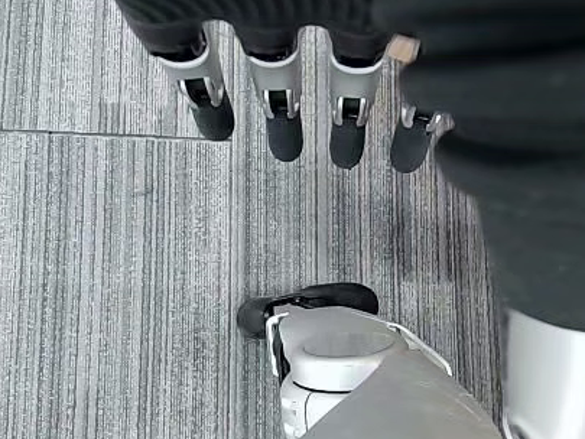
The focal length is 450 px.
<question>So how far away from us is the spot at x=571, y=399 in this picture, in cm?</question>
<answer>I'd estimate 6.8 centimeters.</answer>
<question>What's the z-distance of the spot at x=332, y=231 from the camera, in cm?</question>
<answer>Roughly 60.5 centimeters.</answer>
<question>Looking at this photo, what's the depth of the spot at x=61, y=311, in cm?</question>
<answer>Estimated at 56.7 centimeters.</answer>
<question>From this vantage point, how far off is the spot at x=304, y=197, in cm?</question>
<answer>Approximately 61.2 centimeters.</answer>
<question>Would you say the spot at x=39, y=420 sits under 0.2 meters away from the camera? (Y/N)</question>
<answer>N</answer>
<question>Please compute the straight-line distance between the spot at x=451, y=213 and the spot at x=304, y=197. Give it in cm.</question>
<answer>The distance is about 20.5 centimeters.</answer>
